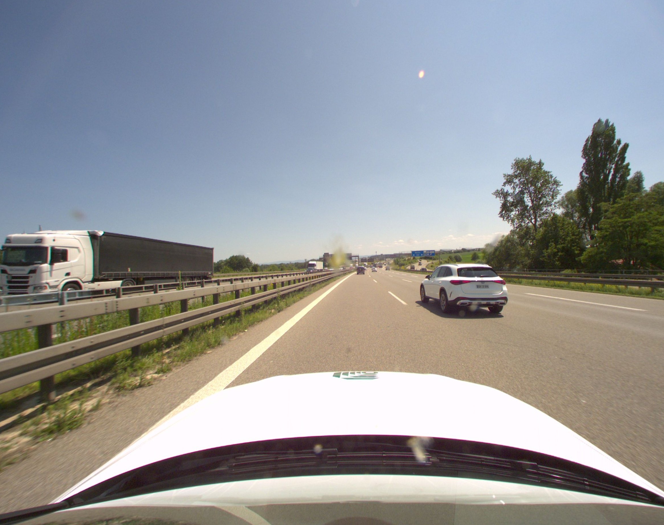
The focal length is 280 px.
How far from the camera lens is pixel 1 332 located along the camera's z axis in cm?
295

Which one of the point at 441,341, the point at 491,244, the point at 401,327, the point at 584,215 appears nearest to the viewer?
the point at 441,341

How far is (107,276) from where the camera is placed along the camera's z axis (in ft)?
61.2

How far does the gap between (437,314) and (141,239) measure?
21.7m

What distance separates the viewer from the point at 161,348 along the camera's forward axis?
18.2 feet

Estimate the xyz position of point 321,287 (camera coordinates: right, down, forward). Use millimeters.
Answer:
(-719, 1981, 22277)

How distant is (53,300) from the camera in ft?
20.2

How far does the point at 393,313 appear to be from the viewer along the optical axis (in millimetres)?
9192

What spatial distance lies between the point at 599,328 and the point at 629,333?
1.93 feet

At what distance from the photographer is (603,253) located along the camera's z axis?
33.5 metres

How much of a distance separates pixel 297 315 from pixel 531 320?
6.97 m

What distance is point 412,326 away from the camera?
700cm

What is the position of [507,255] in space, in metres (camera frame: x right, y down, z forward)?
(44.55, -1.55, 66.78)

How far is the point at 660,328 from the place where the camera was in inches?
237

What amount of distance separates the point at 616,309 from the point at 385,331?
29.5 ft

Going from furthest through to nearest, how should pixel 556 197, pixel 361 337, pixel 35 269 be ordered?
pixel 556 197
pixel 35 269
pixel 361 337

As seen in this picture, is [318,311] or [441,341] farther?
[318,311]

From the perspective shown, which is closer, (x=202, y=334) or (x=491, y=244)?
(x=202, y=334)

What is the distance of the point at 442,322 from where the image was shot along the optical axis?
7.43 m

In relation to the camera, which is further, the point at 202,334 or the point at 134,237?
the point at 134,237

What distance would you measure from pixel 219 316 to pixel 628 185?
7523cm

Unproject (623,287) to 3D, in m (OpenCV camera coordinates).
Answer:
(16.09, 1.35, 14.06)

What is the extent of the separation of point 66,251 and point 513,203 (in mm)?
75280
